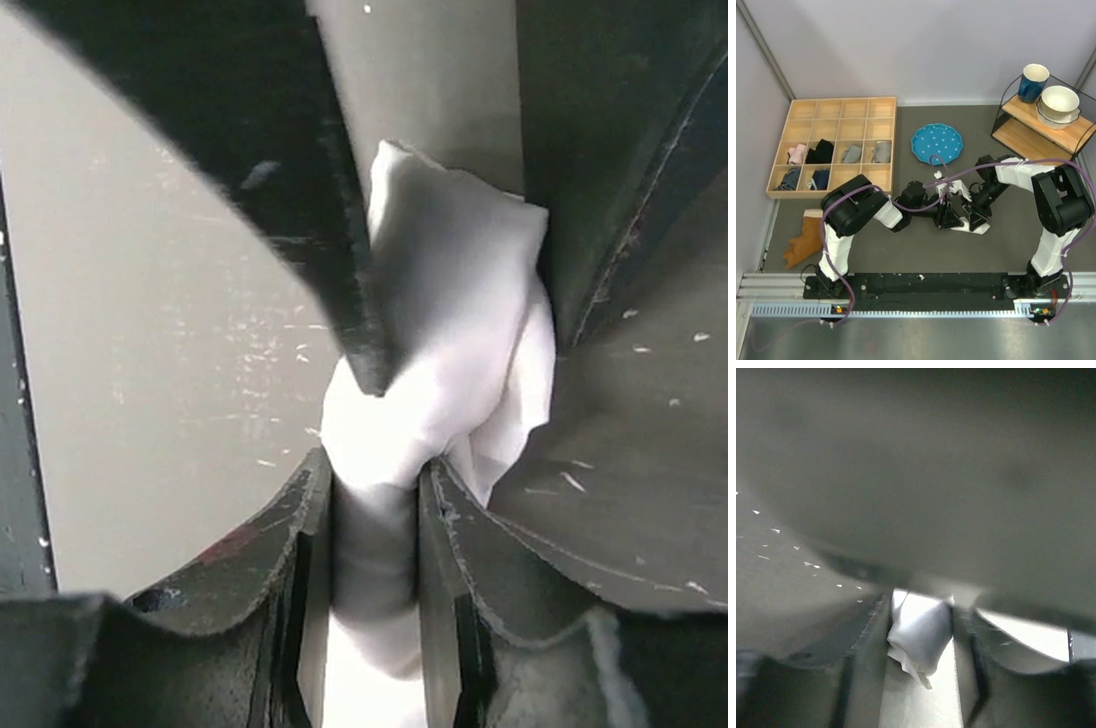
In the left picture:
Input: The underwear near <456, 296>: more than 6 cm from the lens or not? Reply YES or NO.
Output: YES
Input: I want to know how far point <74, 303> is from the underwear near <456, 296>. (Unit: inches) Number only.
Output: 5.4
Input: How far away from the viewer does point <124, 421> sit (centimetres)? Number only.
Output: 20.8
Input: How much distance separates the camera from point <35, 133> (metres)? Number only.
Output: 0.204
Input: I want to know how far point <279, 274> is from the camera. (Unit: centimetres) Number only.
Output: 16.7
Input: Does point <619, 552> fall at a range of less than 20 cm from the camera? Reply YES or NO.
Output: YES
